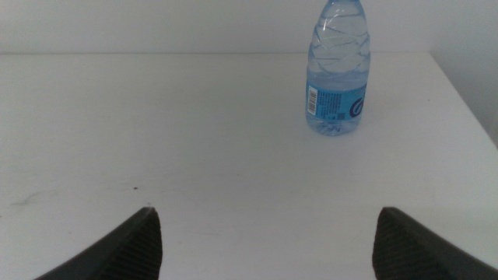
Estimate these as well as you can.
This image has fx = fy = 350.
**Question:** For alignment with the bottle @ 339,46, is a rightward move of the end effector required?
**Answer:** yes

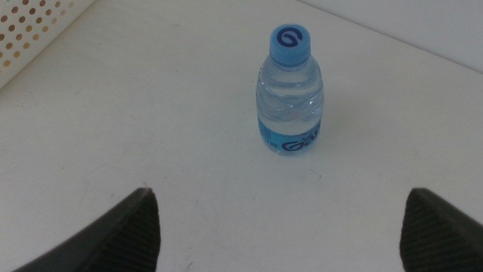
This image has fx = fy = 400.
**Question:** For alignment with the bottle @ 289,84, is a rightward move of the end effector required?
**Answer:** yes

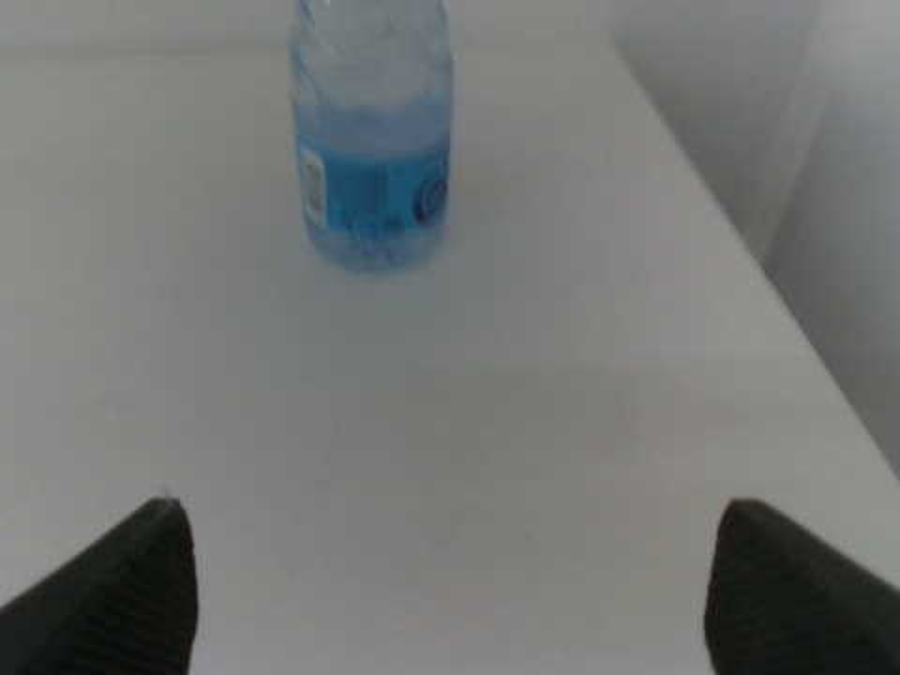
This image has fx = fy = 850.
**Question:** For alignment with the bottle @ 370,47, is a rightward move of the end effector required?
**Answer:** no

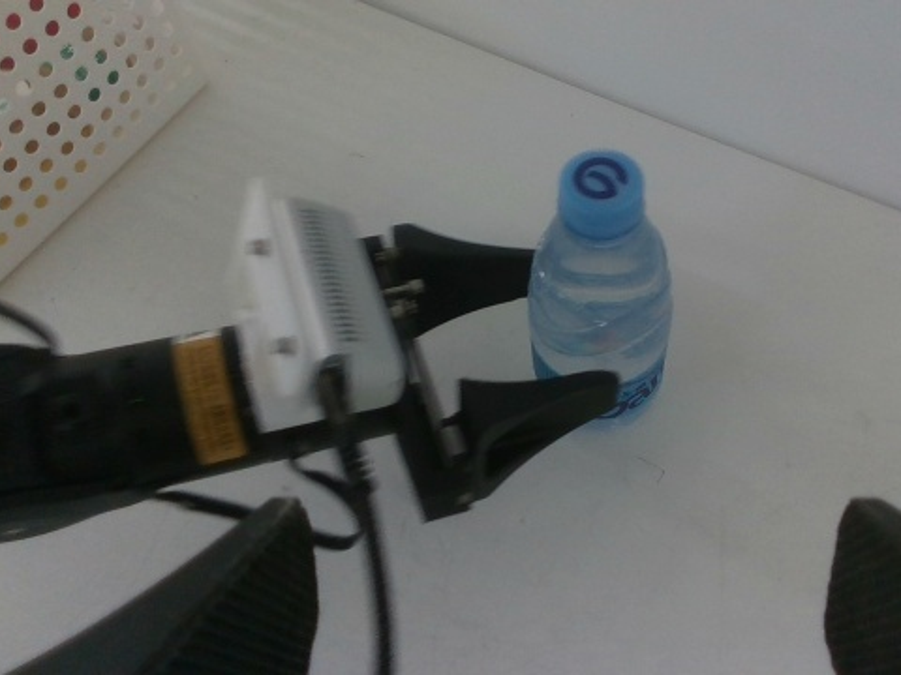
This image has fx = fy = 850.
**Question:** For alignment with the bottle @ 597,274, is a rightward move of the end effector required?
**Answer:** yes

